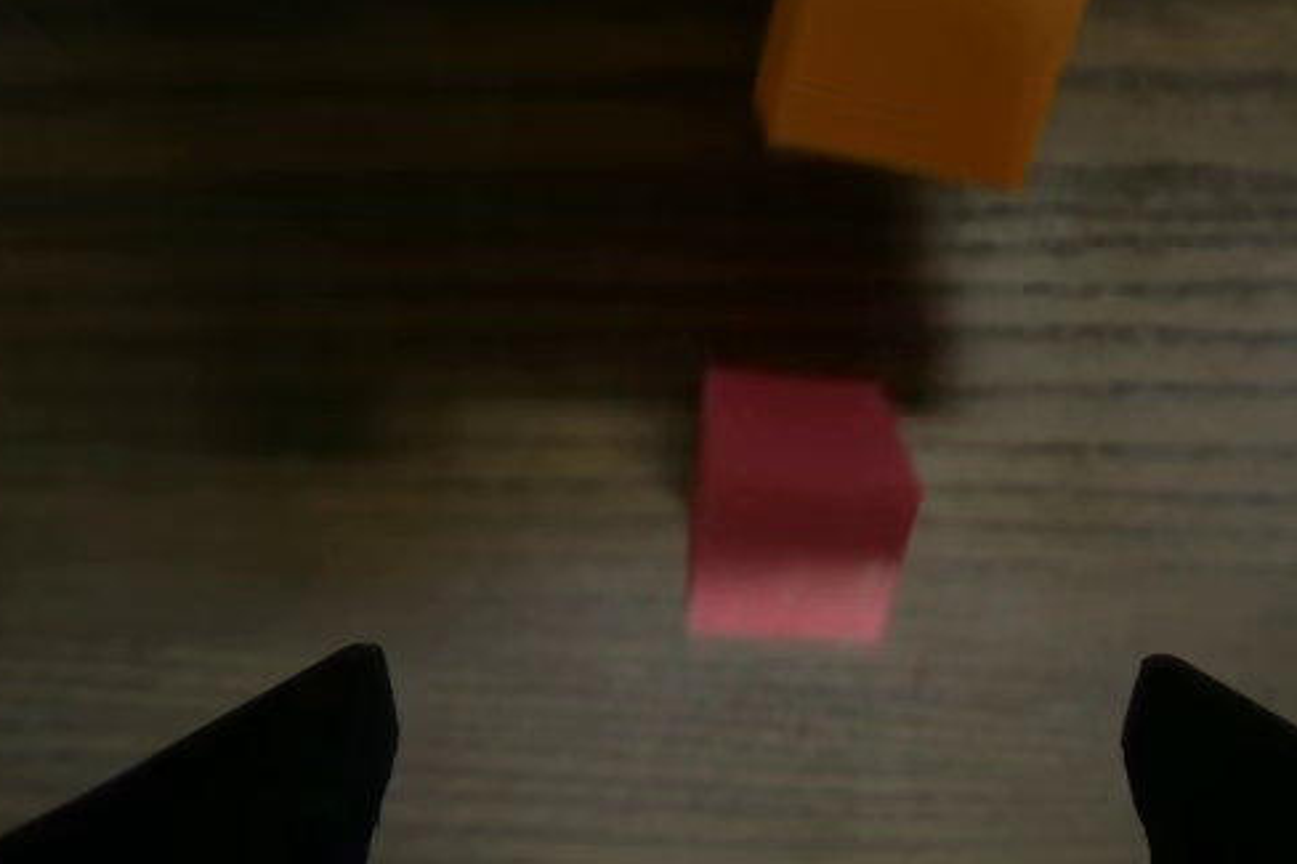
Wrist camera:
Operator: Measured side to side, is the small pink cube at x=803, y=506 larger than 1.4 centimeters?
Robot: yes
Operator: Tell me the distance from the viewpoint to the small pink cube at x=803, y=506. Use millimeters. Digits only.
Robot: 99
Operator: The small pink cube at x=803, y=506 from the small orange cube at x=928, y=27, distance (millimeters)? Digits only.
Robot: 52
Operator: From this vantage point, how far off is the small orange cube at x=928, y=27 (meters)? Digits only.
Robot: 0.078
